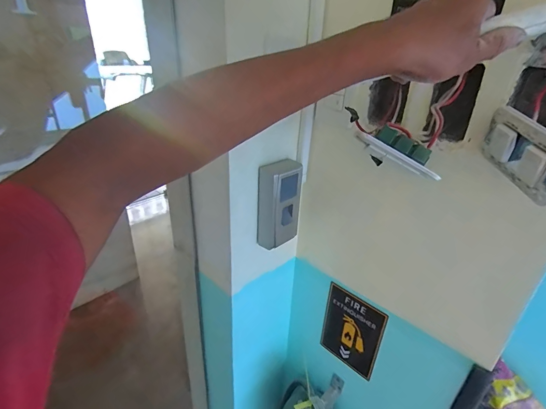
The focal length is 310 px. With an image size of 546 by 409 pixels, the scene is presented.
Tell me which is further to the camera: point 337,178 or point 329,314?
point 329,314

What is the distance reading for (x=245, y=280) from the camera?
57.5 centimetres

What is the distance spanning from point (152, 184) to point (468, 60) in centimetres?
27.1

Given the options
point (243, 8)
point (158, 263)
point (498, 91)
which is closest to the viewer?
point (498, 91)

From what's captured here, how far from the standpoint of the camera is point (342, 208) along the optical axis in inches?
22.15

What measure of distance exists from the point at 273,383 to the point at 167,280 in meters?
1.400

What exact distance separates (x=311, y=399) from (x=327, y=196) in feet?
1.463

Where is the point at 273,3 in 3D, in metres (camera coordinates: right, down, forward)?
(0.000, -0.281, 0.428)

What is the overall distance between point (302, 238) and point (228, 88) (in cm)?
46.2

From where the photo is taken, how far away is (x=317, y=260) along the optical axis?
2.041 ft

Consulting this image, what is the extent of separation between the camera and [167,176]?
23.1 centimetres

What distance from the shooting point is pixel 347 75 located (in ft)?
0.739

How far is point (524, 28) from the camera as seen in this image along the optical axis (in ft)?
0.868

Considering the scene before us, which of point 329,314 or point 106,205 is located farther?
point 329,314

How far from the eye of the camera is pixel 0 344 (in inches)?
6.03

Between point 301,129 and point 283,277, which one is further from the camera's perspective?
point 283,277

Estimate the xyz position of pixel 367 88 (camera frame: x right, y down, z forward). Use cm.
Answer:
(14.1, -17.3, 45.5)

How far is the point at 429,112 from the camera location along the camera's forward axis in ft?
1.340

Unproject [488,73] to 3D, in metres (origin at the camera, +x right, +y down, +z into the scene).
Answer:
(0.249, -0.151, 0.351)

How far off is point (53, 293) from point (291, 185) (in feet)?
1.274

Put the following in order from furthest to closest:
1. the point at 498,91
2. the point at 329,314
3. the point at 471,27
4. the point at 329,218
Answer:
the point at 329,314 → the point at 329,218 → the point at 498,91 → the point at 471,27

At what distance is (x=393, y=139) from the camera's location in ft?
1.214

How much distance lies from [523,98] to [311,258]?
16.58 inches
